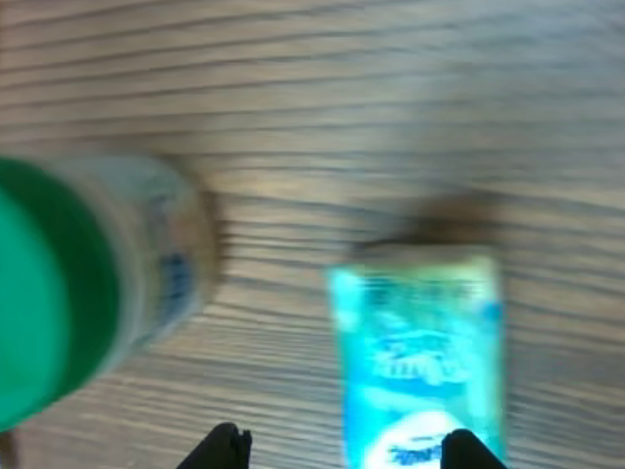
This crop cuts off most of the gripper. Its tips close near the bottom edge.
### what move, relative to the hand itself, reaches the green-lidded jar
left by 0.074 m, up by 0.020 m, forward by 0.033 m

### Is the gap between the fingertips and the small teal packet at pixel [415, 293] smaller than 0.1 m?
yes

